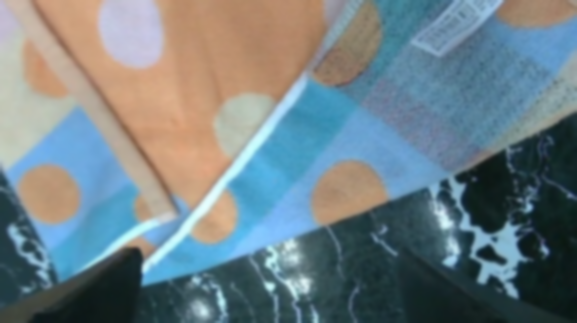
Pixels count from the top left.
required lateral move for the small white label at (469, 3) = right
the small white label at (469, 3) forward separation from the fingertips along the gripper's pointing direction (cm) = 10
